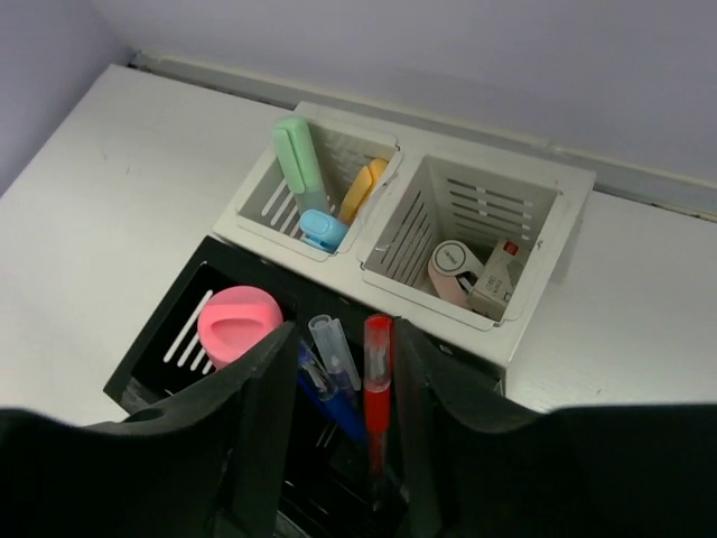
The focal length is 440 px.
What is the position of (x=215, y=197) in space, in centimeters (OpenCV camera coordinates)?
(-15.1, -7.8, 46.2)

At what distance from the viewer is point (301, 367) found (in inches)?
8.19

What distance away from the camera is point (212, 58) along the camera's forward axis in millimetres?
566

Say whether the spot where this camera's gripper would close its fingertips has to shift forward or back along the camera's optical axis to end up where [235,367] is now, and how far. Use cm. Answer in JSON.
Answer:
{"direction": "back", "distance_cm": 4.7}

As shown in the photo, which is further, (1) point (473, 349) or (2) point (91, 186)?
(2) point (91, 186)

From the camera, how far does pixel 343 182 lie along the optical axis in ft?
1.011

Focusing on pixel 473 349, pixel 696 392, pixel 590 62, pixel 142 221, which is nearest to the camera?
pixel 473 349

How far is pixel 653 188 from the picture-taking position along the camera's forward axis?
33.4 cm

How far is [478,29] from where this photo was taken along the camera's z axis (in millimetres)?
324

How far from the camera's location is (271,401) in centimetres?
10.3

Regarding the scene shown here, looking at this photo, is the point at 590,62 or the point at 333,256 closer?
the point at 333,256

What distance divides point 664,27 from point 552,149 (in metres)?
0.126

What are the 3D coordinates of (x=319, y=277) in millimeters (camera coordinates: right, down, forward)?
(-21, 3, 229)

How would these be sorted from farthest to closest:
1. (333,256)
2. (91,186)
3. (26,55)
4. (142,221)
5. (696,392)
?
(26,55), (91,186), (142,221), (696,392), (333,256)

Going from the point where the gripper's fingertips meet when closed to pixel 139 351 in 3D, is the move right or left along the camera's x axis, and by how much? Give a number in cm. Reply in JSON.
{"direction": "left", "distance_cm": 12.0}

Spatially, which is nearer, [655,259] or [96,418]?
[655,259]

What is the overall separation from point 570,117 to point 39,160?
64.6 cm

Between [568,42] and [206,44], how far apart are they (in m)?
0.442

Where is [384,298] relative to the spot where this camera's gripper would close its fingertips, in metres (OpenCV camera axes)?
(0.017, -0.007, 0.065)

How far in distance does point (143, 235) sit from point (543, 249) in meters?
0.416

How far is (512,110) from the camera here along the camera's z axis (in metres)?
0.370

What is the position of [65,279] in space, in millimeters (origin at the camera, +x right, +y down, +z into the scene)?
(-323, 8, 480)

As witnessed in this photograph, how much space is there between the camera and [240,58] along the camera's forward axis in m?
0.537

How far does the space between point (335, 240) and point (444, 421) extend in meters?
0.177

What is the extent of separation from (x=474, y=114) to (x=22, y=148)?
0.605 m

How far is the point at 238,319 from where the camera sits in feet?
0.681

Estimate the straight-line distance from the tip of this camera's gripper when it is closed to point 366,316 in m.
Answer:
0.067
